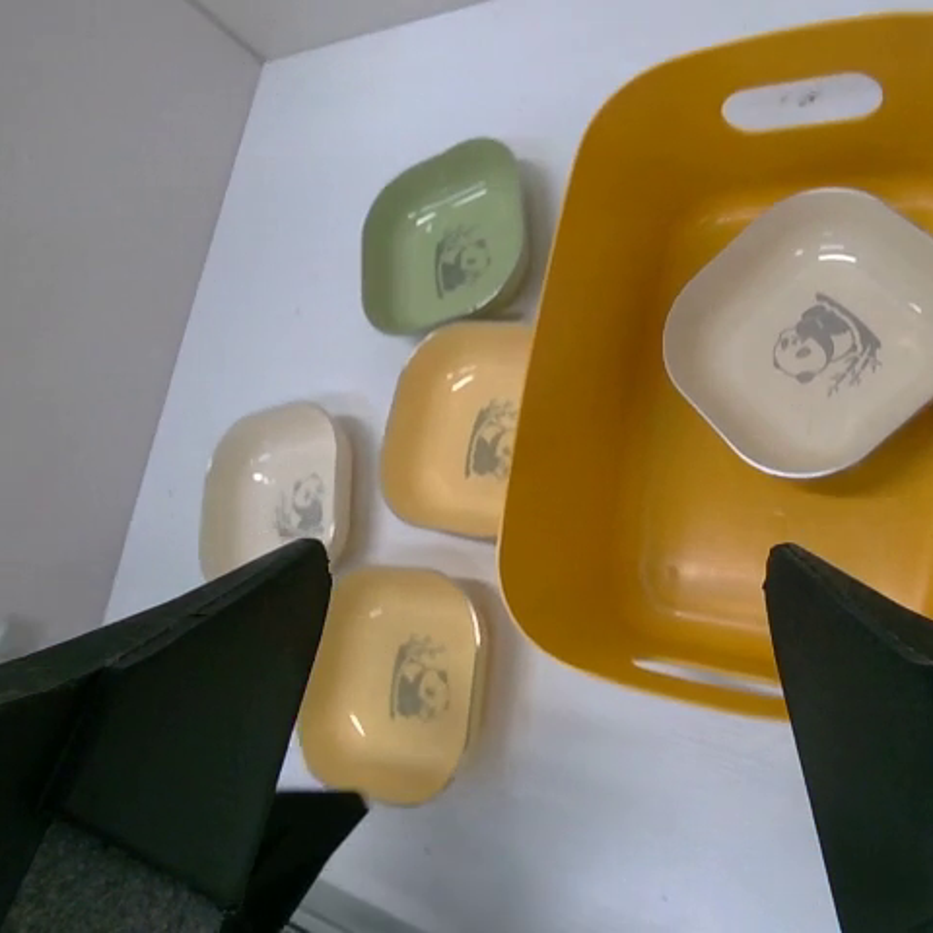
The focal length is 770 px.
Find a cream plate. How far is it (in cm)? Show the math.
Pixel: (834, 319)
Edges: (717, 429), (926, 234)
Apparent size = sqrt((926 - 717)^2 + (429 - 234)^2) = 286 px
Physical size ≈ 14.3 cm
Distance from the camera = focal length * physical size / apparent size = 770 * 14.3 / 286 = 38.5 cm
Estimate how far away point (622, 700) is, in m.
0.44
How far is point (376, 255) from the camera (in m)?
0.59
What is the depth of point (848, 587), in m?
0.11
